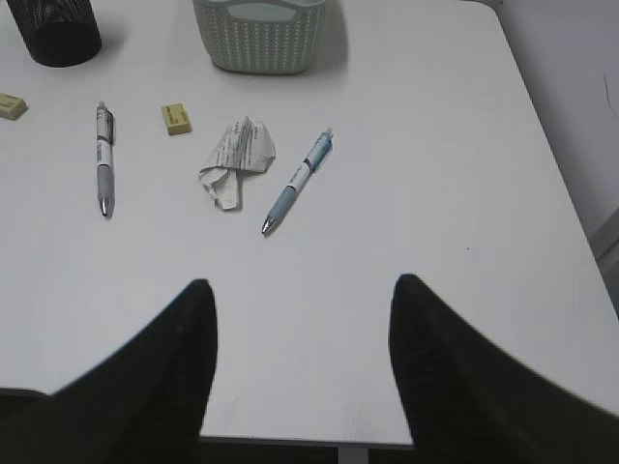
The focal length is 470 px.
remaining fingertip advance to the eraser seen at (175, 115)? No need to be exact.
approx. 37 cm
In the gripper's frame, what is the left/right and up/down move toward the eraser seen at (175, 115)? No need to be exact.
12 cm left, 3 cm down
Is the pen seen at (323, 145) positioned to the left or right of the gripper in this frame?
right
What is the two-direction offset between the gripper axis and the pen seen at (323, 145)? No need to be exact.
2 cm right, 6 cm down
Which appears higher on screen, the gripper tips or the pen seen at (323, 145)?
the pen seen at (323, 145)
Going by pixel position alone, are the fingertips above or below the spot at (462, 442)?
above
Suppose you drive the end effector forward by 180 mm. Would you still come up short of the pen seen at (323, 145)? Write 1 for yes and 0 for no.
1
